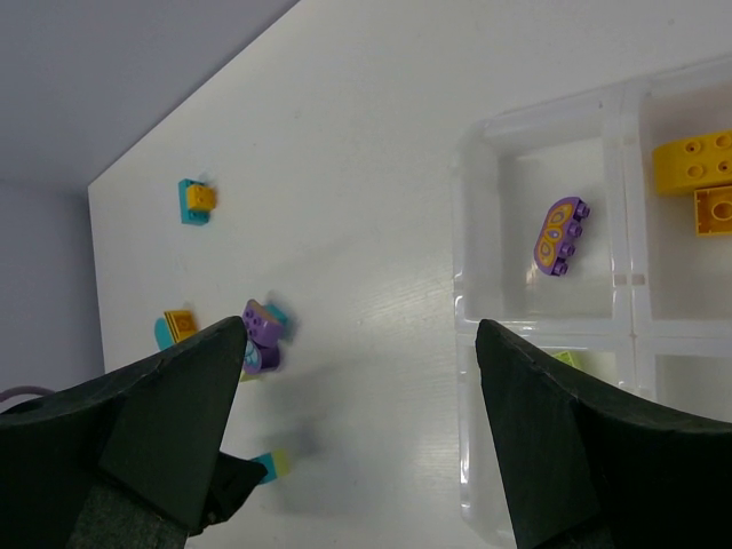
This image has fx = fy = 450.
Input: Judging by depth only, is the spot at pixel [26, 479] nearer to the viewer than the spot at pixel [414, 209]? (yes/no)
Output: Yes.
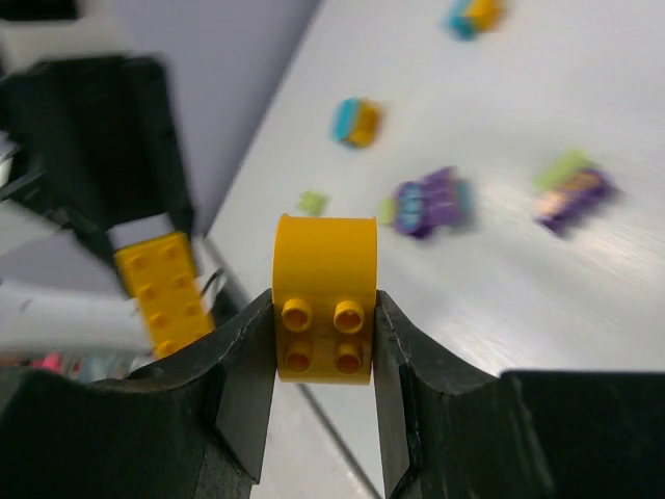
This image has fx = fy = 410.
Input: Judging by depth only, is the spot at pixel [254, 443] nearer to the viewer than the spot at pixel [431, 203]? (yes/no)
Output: Yes.
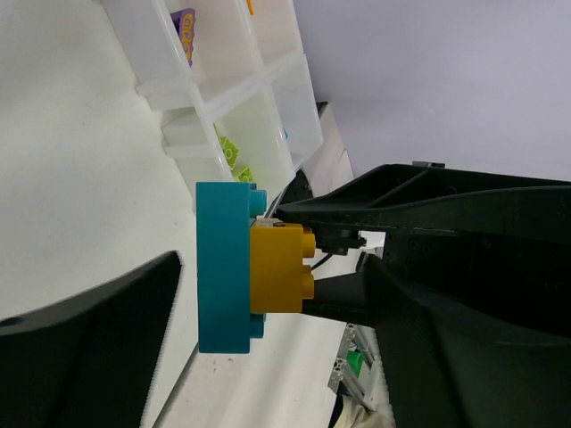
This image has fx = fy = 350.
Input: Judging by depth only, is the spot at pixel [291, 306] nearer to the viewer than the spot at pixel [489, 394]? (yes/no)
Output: No.
